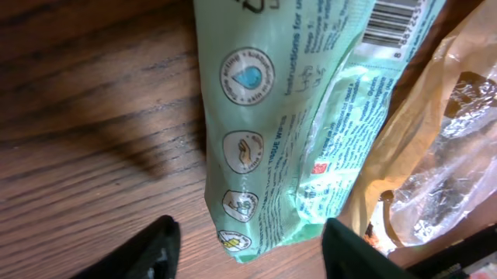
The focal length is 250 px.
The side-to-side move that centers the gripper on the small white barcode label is 1.6 in right.
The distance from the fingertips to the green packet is 2.4 in.
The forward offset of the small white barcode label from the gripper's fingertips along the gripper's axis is 0.3 in.
